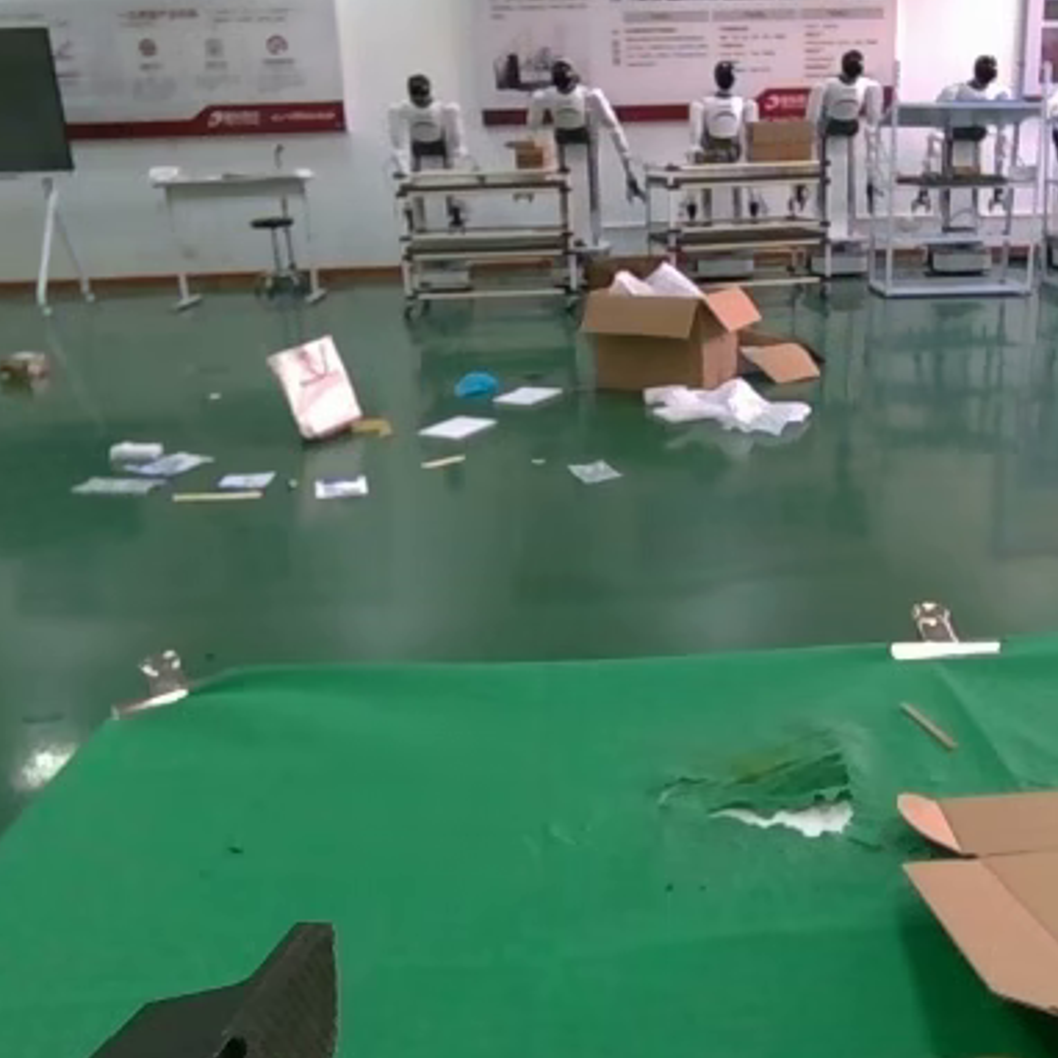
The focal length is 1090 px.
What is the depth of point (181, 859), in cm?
54.7
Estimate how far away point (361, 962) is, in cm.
47.8
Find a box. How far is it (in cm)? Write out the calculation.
Location: (652, 339)
Endpoints: (591, 339), (735, 339)
Apparent size = 735 - 591 = 144 px
True size ≈ 62.0 cm
Depth = focal length × true size / apparent size = 1090 × 62.0 / 144 = 469.3 cm
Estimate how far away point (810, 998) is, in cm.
45.2
